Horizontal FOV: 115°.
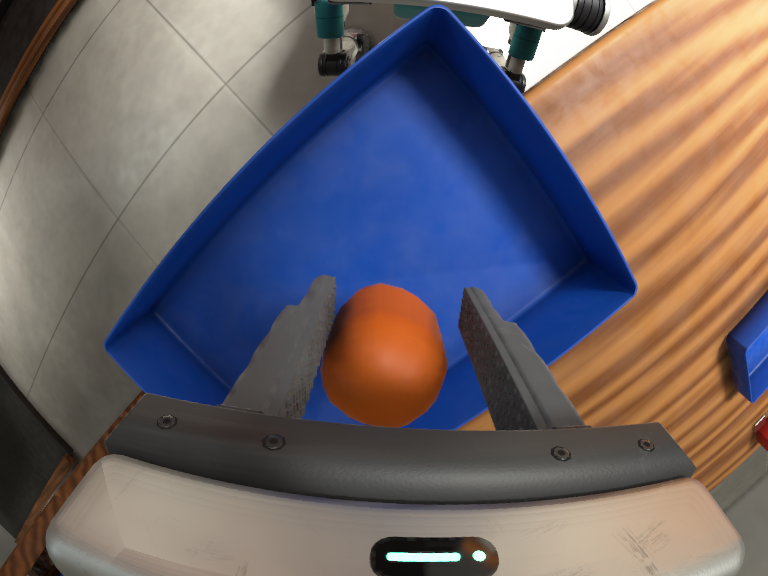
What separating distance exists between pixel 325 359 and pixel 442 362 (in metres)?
0.054

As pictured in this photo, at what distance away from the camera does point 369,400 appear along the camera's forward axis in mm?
160

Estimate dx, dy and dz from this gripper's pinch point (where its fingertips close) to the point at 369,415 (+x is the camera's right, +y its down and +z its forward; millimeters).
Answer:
(-14, 49, -42)

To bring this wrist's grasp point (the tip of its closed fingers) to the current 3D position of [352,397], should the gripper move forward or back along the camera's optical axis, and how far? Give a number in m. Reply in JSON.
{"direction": "back", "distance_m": 0.045}

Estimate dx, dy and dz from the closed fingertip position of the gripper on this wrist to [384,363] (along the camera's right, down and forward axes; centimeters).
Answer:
(-0.8, 2.4, -5.0)

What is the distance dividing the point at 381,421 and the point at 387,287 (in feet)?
0.232

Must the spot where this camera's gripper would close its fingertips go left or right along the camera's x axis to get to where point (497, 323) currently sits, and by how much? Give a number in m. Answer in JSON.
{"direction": "right", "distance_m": 0.041}

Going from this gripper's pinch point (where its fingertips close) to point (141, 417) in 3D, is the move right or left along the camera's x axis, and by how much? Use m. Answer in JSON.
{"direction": "left", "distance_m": 0.060}

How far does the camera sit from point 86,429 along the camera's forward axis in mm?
1449

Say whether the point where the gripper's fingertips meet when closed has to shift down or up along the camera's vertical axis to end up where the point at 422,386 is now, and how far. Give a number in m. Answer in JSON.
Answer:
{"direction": "down", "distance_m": 0.035}

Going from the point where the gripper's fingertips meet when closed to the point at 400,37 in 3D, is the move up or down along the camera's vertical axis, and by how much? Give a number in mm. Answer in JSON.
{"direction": "up", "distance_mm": 185}

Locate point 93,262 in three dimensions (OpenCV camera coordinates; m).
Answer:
(-1.093, -0.096, 1.154)

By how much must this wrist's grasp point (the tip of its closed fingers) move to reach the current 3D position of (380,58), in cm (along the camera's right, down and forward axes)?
(-1.0, -17.9, 4.3)

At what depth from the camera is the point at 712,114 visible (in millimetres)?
307

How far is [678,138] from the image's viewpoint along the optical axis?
32.2 centimetres

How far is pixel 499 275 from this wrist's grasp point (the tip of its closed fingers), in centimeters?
20.2

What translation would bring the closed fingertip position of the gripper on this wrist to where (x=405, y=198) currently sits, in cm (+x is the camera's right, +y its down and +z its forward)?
(1.2, -9.2, 14.5)

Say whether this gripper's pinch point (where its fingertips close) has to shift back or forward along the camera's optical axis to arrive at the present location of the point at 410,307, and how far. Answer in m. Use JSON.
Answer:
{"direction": "back", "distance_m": 0.022}

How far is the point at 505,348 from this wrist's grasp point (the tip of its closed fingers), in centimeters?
8.1

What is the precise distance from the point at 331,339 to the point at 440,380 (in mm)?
54
